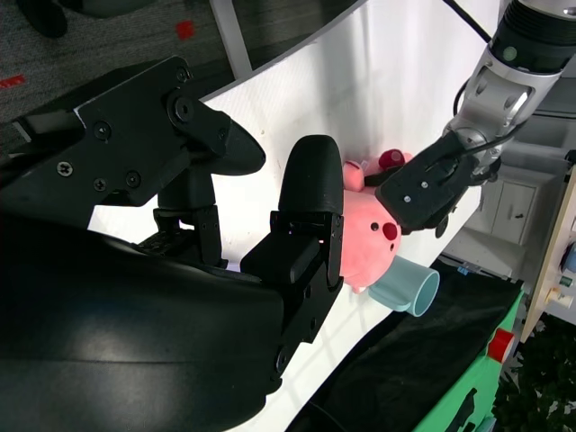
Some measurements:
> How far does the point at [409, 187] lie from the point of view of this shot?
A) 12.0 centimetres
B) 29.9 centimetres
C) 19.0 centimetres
B
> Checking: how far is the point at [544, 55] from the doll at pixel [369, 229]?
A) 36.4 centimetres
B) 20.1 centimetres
B
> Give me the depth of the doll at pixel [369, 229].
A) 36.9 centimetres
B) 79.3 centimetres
A
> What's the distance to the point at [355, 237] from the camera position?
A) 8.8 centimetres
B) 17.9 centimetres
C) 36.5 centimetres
C
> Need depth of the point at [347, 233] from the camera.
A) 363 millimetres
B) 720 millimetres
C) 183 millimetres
A
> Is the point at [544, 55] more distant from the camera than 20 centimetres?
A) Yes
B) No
A
